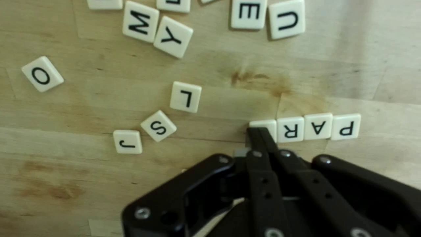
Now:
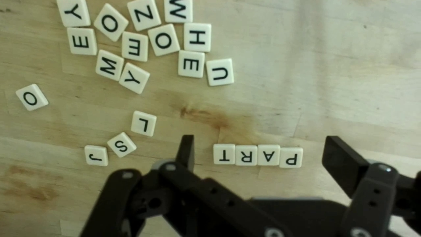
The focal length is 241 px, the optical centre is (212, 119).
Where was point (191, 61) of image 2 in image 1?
[250, 6]
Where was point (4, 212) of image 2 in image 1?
[23, 215]
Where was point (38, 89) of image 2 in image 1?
[50, 63]
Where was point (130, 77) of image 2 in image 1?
[168, 35]
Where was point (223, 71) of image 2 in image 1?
[292, 17]
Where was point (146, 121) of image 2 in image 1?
[189, 93]
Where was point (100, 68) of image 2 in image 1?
[129, 27]
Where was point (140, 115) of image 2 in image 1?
[182, 87]
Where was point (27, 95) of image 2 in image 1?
[36, 72]
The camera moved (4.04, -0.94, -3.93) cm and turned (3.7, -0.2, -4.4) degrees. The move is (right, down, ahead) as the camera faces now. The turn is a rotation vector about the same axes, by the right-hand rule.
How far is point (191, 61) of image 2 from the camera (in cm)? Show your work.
Match in image 1: (250, 6)
Lens distortion: small
With the camera's turn undone = (250, 6) rotated by (-3.7, 0.2, 4.4) degrees = (258, 28)
Disparity in x = 258 - 191 = 67 px
Pixels from centre = 258 - 212 = 46 px
Depth = (focal length * move right - pixels from centre * move ahead) / disparity = (241 * 4.04 - 46 * (-3.93)) / 67 = (973.64 - (-180.78)) / 67 = 1154.42 / 67 = 17.2 cm
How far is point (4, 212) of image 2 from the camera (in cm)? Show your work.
Match in image 1: (23, 215)
Lens distortion: small
With the camera's turn undone = (23, 215) rotated by (-3.7, 0.2, 4.4) degrees = (12, 218)
Disparity in x = 12 - 4 = 8 px, too small to triangulate
Depth: about 25.8 cm
